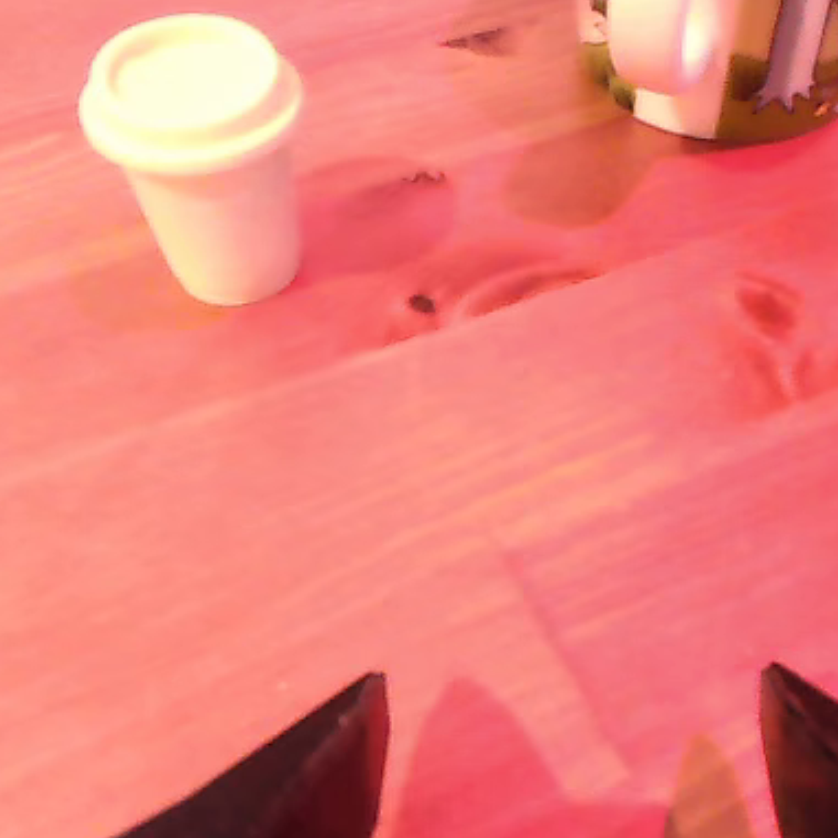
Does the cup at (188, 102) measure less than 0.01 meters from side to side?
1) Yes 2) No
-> 2)
